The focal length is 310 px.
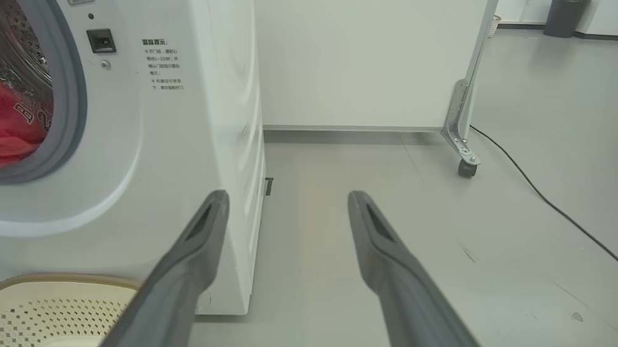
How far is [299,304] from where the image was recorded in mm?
550

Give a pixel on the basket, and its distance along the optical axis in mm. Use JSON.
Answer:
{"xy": [22, 333], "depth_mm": 404}

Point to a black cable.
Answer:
(563, 214)

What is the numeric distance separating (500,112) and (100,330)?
148.4 centimetres

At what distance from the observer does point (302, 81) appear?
0.890 m

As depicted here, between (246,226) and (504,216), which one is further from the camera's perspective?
(504,216)

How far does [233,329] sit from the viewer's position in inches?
19.66

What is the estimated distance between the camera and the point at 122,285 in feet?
1.324

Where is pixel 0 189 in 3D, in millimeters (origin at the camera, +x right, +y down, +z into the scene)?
(-394, 19, 339)

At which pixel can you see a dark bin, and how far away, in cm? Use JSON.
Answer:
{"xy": [566, 16], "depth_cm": 294.1}

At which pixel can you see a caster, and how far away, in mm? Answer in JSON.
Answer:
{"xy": [463, 165], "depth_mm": 887}

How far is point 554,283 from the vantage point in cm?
61.1

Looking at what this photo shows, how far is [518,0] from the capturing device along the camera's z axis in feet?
10.137

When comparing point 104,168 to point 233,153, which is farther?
point 233,153

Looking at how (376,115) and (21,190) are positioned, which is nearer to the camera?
(21,190)

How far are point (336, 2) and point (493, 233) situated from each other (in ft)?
2.172

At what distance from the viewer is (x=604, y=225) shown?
75.5 cm

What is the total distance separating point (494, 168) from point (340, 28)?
606 millimetres

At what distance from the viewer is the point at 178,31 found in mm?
255

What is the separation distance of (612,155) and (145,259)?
137.1 cm

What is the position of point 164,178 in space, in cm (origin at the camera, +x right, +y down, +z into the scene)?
(-16.3, 0.5, 32.7)
